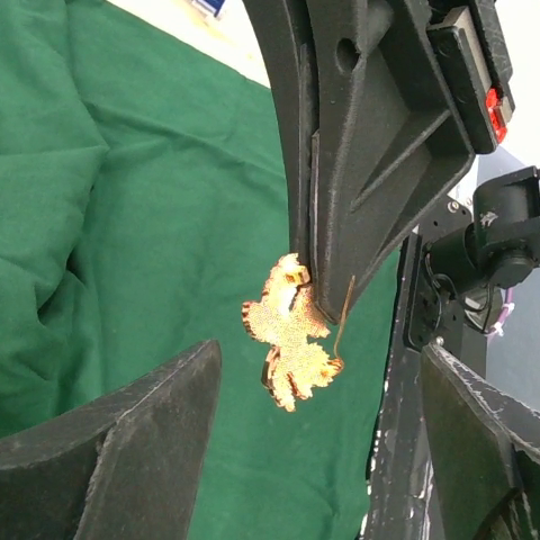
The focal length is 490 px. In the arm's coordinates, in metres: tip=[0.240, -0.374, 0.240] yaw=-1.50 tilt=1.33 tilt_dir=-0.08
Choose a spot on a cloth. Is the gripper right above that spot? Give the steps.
Cloth: at (73, 210)
Spot straight below the gripper: (311, 356)
Gap right in the picture: about -0.077 m
Gap up in the picture: about 0.105 m
Picture right, in the arm's axes = (cos(yaw), sin(yaw)) = (cos(-1.50), sin(-1.50)) = (0.071, -0.997)
Picture up, in the arm's axes = (-sin(yaw), cos(yaw)) = (0.997, 0.071)
Move = gap right * picture right + gap up * picture up = -0.077 * (0.071, -0.997) + 0.105 * (0.997, 0.071) = (0.099, 0.084) m
New position = tip + move = (0.240, -0.374) + (0.099, 0.084) = (0.339, -0.290) m
Distance to move = sqrt(0.099^2 + 0.084^2) = 0.130 m
Lined up (within 0.02 m)? 0.130 >= 0.02, so no
